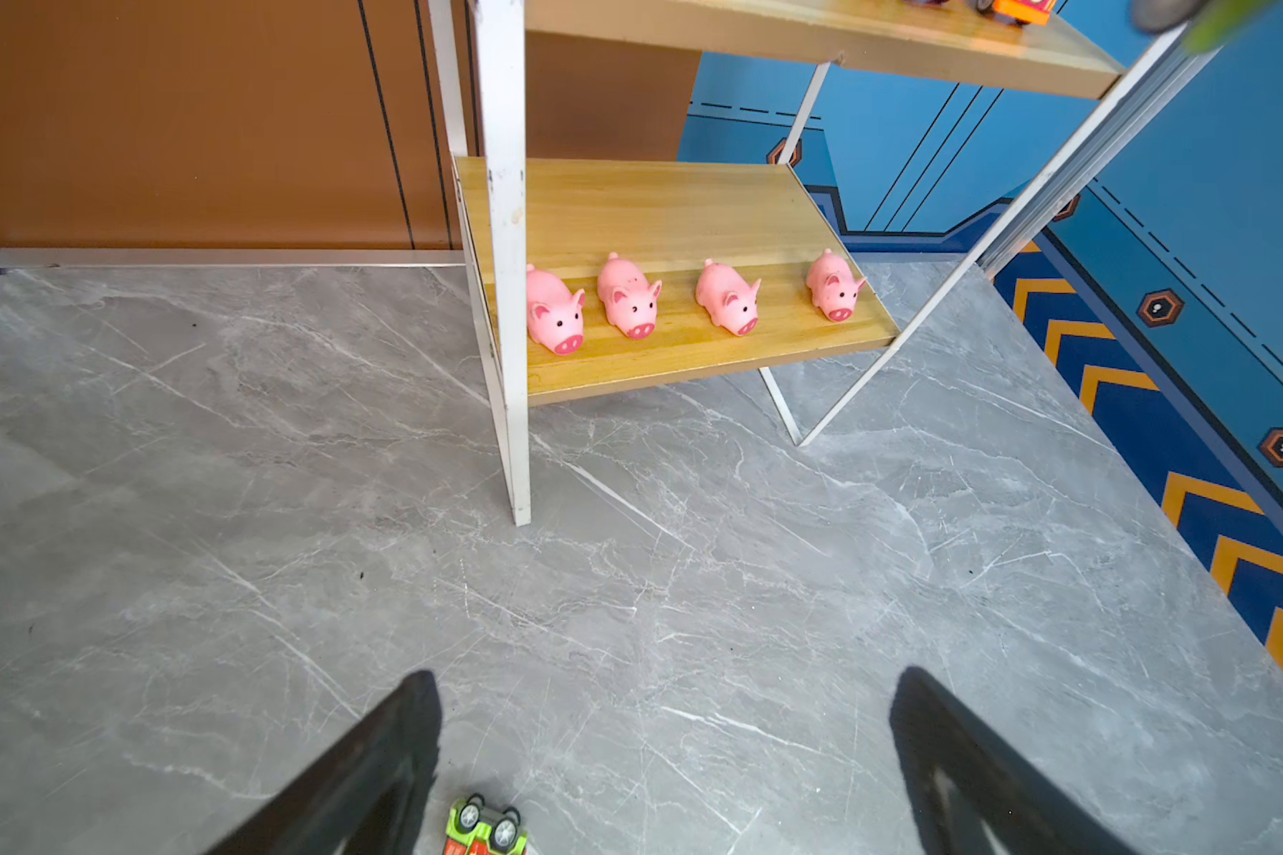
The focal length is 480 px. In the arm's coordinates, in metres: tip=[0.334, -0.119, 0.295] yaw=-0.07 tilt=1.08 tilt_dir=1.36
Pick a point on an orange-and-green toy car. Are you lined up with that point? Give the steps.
Orange-and-green toy car: pixel (484, 834)
Going straight down, the gripper lands at: (560, 751)
Gap right in the image ≈ -0.039 m
Gap up in the image ≈ -0.038 m
Image right, in the arm's axes = (cos(yaw), sin(yaw)) = (cos(-0.07), sin(-0.07)) = (0.998, -0.070)
Image up, in the arm's axes = (-sin(yaw), cos(yaw)) = (0.070, 0.998)
Move = gap right × image right + gap up × image up = -0.039 × (0.998, -0.070) + (-0.038) × (0.070, 0.998) = (-0.042, -0.035) m
New position = tip + move = (0.334, -0.119) + (-0.042, -0.035) = (0.292, -0.154) m
Distance to move = √((-0.042)² + (-0.035)²) = 0.055 m
Lined up (within 0.02 m)? 0.055 ≥ 0.02, so no
